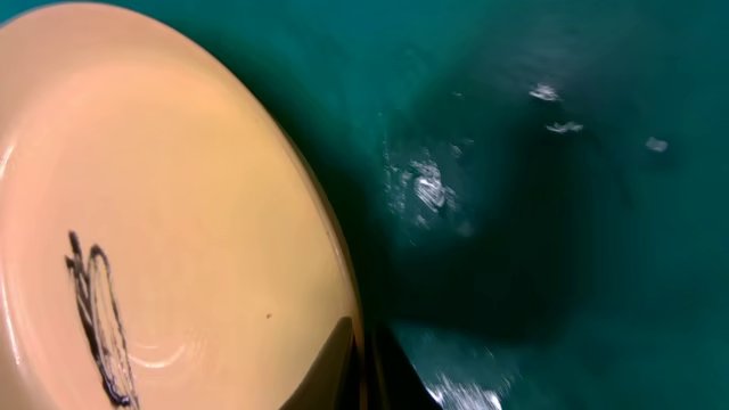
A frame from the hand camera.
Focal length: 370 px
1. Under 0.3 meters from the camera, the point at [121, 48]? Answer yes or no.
yes
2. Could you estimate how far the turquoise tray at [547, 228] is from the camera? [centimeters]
Roughly 9.0 centimeters.
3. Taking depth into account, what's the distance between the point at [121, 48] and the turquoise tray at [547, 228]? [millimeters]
Roughly 125 millimeters.
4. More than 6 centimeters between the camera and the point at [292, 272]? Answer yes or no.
yes
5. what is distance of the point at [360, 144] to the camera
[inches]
The camera is 4.0 inches from the point at [360, 144].
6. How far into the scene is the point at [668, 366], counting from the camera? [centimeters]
Its depth is about 8.7 centimeters.
